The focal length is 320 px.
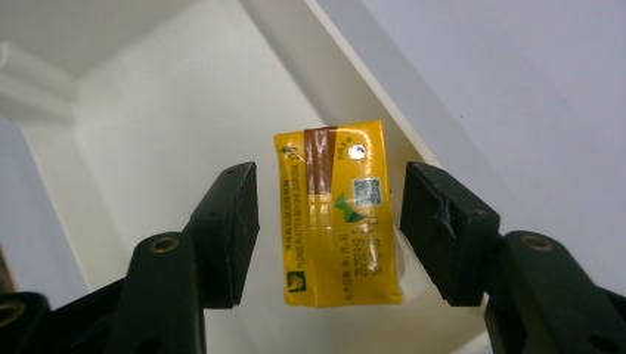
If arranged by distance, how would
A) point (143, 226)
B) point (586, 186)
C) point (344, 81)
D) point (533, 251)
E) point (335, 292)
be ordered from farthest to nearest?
1. point (143, 226)
2. point (586, 186)
3. point (344, 81)
4. point (335, 292)
5. point (533, 251)

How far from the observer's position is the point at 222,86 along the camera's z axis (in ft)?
0.801

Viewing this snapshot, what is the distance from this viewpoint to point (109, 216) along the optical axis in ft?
0.777

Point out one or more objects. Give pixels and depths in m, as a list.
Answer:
- carton [340,221]: 0.109 m
- tray [149,148]: 0.244 m

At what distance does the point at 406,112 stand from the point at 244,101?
0.387 feet

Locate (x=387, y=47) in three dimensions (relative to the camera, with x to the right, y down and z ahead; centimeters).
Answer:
(5.5, -9.4, 23.4)

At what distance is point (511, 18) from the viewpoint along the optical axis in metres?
0.224

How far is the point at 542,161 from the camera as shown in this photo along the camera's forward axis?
205mm

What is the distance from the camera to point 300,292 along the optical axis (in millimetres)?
108

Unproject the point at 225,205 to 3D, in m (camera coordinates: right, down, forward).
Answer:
(-0.021, 0.007, 0.076)

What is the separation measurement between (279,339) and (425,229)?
6.32 inches

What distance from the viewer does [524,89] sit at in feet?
0.703

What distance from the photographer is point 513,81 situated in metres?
0.216

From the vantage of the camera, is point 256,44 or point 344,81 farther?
point 256,44

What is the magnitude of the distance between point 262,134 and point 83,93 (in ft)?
0.508

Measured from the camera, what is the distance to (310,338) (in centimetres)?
20.5

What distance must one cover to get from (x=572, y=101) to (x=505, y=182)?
0.070 meters

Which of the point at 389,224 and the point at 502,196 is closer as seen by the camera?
the point at 389,224
